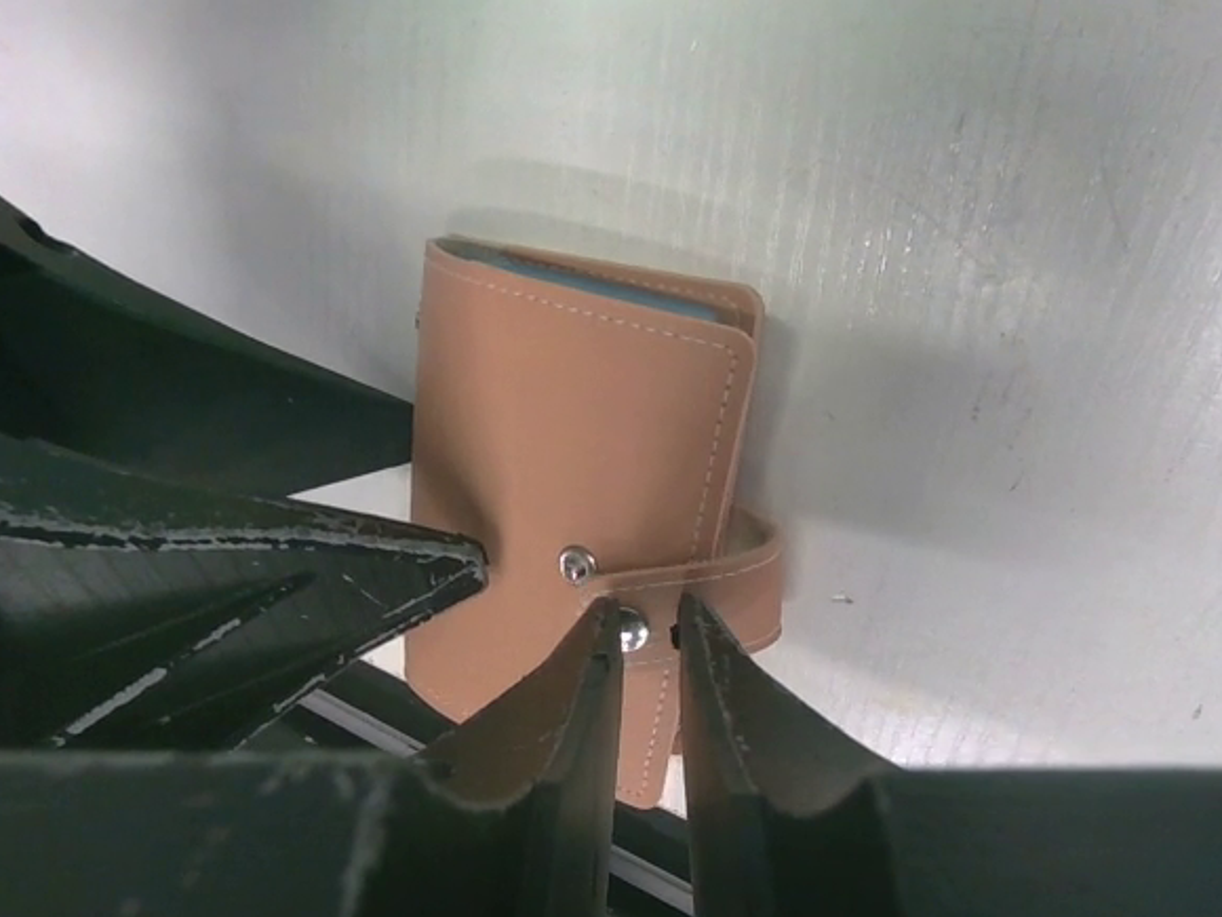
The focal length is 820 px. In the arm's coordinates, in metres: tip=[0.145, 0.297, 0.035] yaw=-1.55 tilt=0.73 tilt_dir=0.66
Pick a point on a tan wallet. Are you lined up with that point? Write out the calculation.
Tan wallet: pixel (582, 384)
Where the gripper would land if lowered vertically: (668, 599)
Gap right in the image ≈ -0.016 m
Gap up in the image ≈ 0.039 m
Image right, in the arm's axes = (cos(yaw), sin(yaw)) = (cos(-1.55), sin(-1.55)) = (0.021, -1.000)
Image up, in the arm's axes = (-sin(yaw), cos(yaw)) = (1.000, 0.021)
Move = gap right × image right + gap up × image up = -0.016 × (0.021, -1.000) + 0.039 × (1.000, 0.021) = (0.039, 0.017) m
New position = tip + move = (0.145, 0.297) + (0.039, 0.017) = (0.184, 0.314) m
Distance to move = √(0.039² + 0.017²) = 0.043 m
Lined up (within 0.02 m)? 0.043 ≥ 0.02, so no
